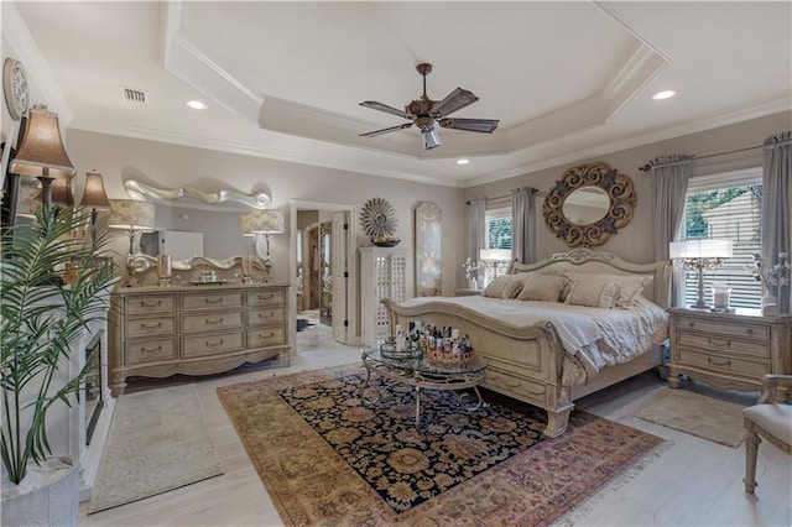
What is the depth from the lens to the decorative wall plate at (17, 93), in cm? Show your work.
Edges: (11, 57), (18, 120)
Real size across the line of sight ≈ 39.9 cm
Size in pixels = √((18 - 11)² + (120 - 57)²) = 63 px
Focal length ≈ 370 px
Distance from the camera = focal length × real size / size in pixels = 370 × 39.9 / 63 = 234.3 cm
